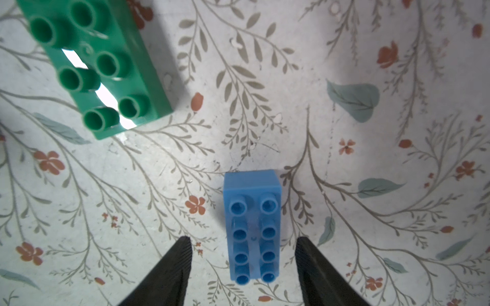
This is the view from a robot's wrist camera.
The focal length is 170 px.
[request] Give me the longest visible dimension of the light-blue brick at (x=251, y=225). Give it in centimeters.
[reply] 6.3 centimeters
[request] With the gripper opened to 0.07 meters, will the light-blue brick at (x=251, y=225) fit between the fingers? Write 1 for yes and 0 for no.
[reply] 1
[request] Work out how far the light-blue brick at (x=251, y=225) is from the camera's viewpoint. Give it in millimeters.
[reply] 96 millimeters
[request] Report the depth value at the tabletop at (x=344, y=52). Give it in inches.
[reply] 3.6 inches
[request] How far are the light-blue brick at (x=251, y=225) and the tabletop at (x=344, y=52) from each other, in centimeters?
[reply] 10.0 centimeters
